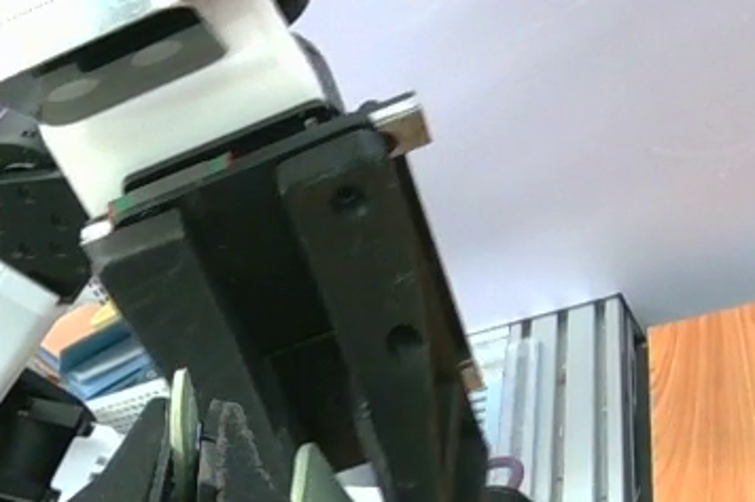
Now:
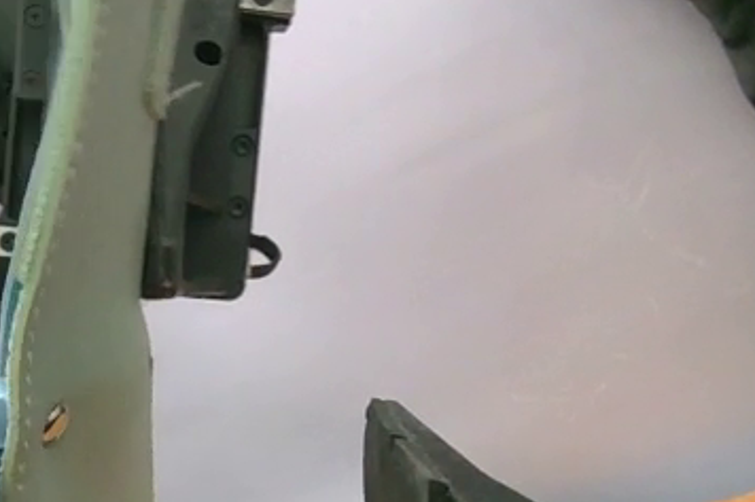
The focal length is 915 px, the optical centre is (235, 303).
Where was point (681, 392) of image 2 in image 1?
out of view
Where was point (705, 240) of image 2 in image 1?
out of view
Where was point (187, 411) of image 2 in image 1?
hidden
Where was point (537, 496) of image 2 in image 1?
[677, 260]
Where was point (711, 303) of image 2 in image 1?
out of view
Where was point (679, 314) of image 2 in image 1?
out of view
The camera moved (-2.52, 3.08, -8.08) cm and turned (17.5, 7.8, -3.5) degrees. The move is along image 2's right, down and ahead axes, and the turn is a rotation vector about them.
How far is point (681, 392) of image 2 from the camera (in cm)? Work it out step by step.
Same point in image 1: out of view, so can't triangulate
Estimated depth ≈ 68.1 cm
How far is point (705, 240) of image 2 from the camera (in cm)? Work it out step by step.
Same point in image 1: out of view, so can't triangulate
Estimated depth ≈ 63.0 cm
